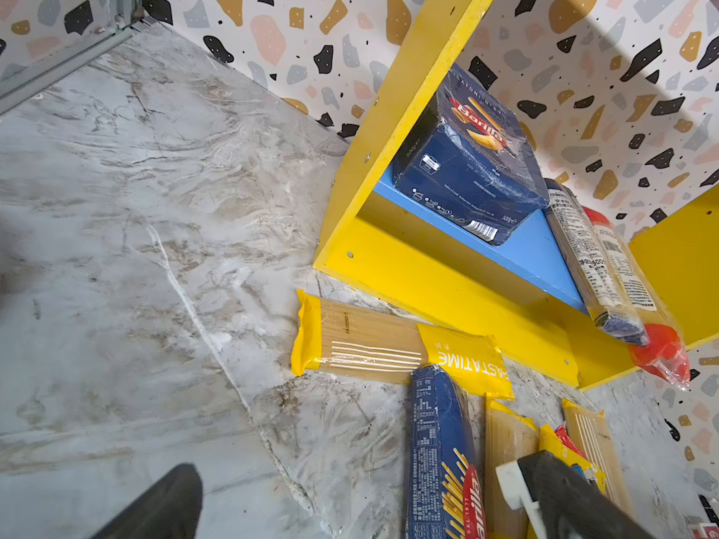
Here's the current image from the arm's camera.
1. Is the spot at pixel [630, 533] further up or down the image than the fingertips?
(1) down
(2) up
(1) down
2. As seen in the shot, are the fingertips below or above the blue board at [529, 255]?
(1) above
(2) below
(2) below
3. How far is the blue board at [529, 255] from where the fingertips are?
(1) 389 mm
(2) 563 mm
(1) 389 mm
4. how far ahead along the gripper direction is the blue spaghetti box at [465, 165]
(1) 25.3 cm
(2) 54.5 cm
(1) 25.3 cm
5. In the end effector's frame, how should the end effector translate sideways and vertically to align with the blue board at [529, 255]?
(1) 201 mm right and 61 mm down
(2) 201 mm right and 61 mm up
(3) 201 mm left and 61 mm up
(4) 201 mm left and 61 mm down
(1) 201 mm right and 61 mm down
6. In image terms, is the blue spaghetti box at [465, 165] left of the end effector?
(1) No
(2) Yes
(1) No
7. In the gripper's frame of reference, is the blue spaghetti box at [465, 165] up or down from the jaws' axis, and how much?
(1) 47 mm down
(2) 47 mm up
(2) 47 mm up
